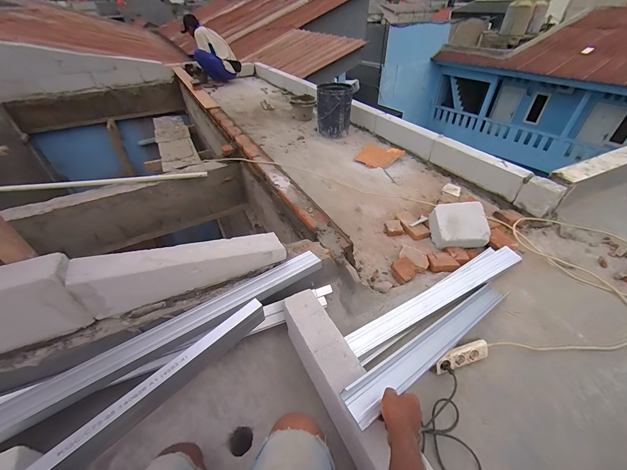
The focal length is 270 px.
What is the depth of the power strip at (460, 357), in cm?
86.9
